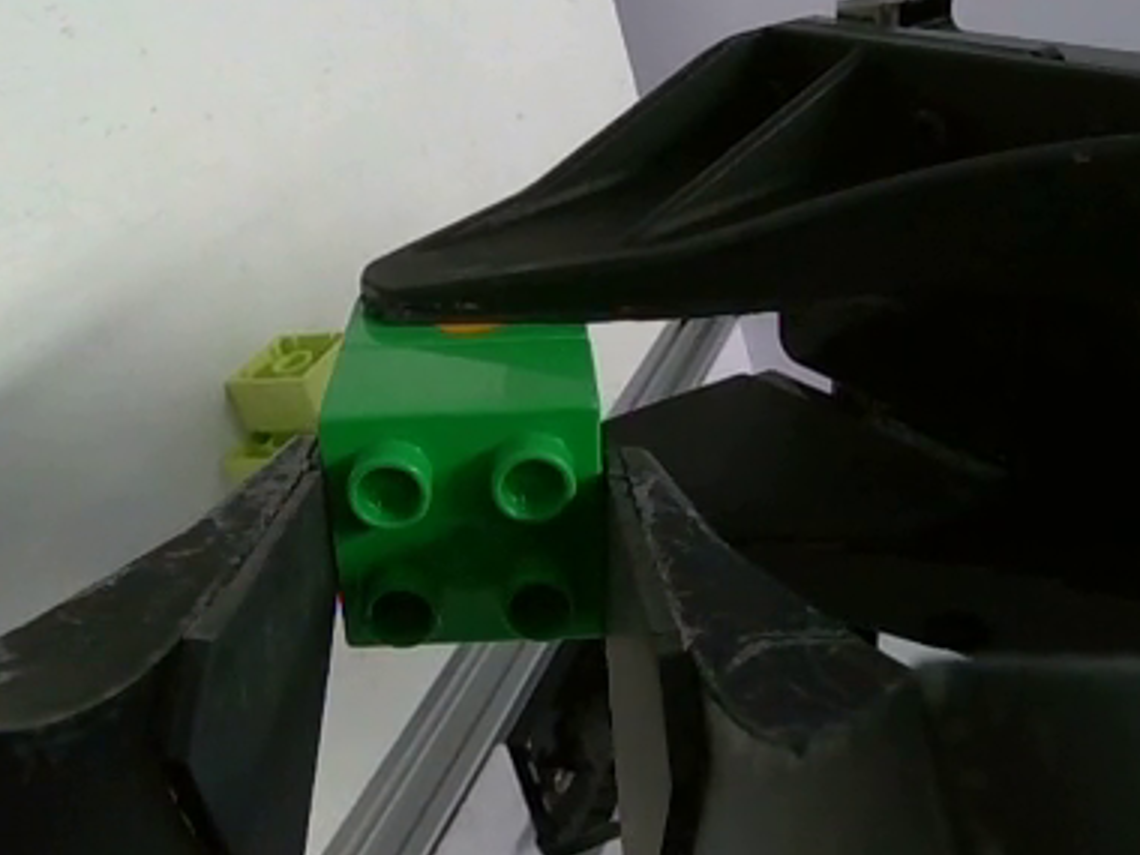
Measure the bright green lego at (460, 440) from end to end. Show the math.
Physical size ~ 3.9 cm
Endpoints: (456, 327), (468, 639)
Size in pixels = sqrt((468 - 456)**2 + (639 - 327)**2) = 312 px
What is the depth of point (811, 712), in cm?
6.8
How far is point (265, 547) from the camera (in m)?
0.105
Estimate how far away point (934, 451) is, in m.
0.180
